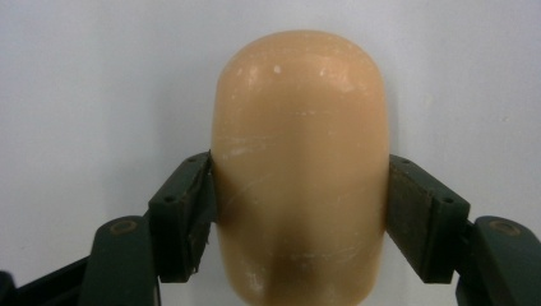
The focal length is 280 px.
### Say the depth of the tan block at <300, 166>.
73 mm

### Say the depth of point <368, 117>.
75 mm

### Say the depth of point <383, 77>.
102 mm

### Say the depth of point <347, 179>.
75 mm

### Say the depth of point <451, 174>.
106 mm

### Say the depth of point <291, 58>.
70 mm

